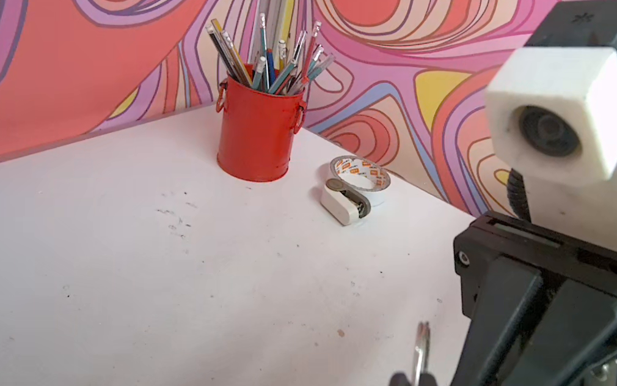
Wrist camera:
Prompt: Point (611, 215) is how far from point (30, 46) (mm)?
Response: 576 mm

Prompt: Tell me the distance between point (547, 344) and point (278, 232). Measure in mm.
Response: 391 mm

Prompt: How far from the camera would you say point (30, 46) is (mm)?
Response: 518 mm

